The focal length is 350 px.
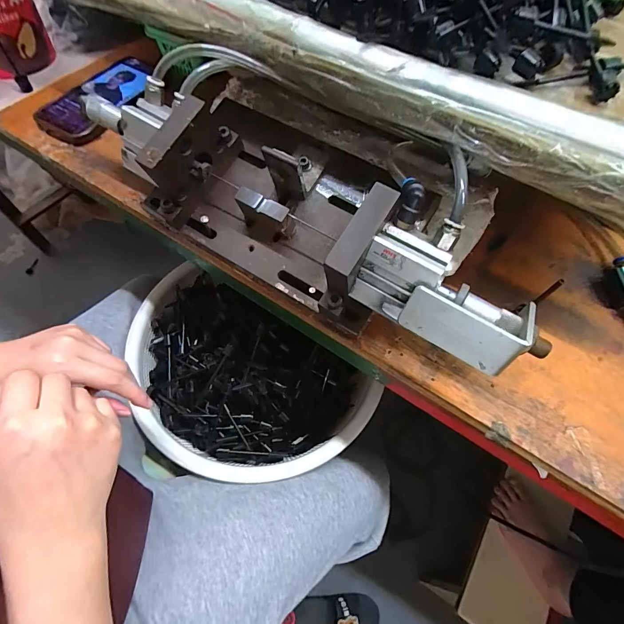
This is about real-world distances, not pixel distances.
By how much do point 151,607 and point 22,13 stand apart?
69.0 cm

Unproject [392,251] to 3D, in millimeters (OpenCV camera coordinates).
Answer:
(55, -41, 239)

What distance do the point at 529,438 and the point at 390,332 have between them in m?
0.13

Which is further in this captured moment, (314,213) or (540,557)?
(540,557)

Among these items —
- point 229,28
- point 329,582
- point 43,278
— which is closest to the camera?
point 229,28

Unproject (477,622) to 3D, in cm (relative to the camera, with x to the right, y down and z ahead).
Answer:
(30.2, 56.8, 64.3)

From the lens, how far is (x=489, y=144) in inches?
9.59

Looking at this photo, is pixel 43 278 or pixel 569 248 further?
pixel 43 278

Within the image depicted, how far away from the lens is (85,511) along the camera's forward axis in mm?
223

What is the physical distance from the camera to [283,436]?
1.568ft

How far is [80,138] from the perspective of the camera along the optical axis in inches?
16.39

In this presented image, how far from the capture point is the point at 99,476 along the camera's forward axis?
0.766 feet

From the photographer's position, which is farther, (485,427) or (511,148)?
(485,427)

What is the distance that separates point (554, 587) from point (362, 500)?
0.50m

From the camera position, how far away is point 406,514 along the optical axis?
82.6 centimetres

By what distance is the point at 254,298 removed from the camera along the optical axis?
380mm

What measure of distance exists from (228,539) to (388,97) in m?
0.41

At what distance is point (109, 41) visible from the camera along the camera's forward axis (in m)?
0.50

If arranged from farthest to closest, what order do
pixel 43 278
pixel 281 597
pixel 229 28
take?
pixel 43 278 > pixel 281 597 > pixel 229 28

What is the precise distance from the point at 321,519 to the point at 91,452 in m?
0.26

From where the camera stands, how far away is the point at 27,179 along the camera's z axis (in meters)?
1.19

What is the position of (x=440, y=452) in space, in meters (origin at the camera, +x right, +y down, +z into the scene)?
(0.314, 0.342, 0.857)

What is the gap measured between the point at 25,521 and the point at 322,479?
29.2 centimetres
